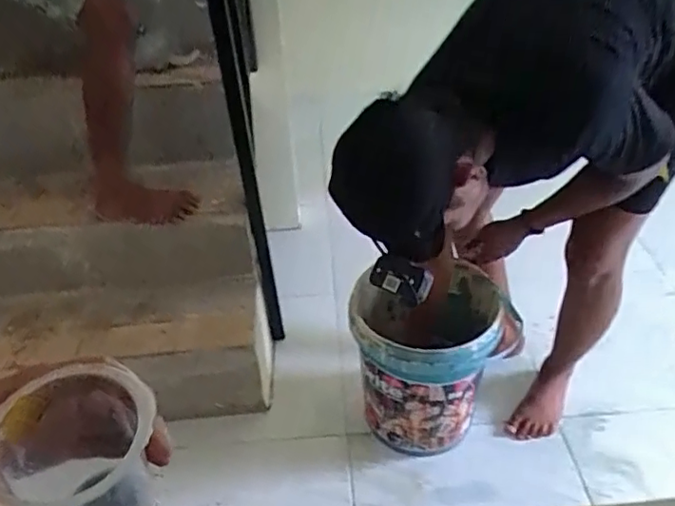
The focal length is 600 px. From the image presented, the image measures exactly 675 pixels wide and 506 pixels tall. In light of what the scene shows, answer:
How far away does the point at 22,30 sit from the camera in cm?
134.0

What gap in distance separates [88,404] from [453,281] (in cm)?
98.3

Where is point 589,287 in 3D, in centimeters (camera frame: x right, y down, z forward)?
(49.6, 6.8, 118.0)

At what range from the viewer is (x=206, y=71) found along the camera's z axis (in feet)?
4.195

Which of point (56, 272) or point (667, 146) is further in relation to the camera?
point (56, 272)

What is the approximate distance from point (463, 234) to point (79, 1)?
916 millimetres

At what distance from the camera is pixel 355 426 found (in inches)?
56.23

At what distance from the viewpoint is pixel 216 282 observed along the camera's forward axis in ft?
4.708

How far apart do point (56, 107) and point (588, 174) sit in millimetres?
1120

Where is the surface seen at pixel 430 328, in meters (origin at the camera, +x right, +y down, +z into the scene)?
(0.214, 0.175, 1.388)

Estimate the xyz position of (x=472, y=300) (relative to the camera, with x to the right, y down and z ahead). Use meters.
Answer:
(0.291, 0.102, 1.301)

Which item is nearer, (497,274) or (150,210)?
(497,274)

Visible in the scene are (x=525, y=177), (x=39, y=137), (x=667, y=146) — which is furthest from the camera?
(x=39, y=137)

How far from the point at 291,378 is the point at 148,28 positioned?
3.004ft

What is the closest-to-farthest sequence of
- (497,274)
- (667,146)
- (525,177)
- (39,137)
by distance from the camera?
(667,146)
(525,177)
(497,274)
(39,137)

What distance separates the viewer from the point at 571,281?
125.0 centimetres

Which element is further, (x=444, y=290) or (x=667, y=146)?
(x=444, y=290)

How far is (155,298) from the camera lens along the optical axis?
1.469m

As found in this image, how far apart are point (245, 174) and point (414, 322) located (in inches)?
20.37

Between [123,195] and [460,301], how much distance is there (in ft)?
2.625

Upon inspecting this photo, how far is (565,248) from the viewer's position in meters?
1.206

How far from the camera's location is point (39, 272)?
1.444m

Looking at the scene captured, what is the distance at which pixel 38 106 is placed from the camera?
1365 mm
